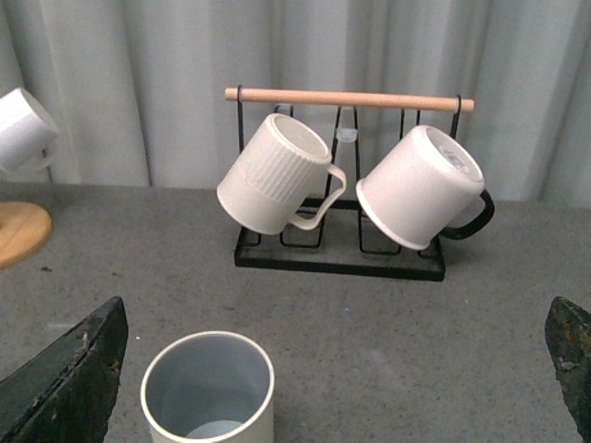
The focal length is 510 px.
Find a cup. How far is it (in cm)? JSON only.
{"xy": [285, 158], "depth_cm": 46.8}
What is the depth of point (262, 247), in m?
0.582
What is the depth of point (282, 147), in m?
0.466
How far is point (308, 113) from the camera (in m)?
0.558
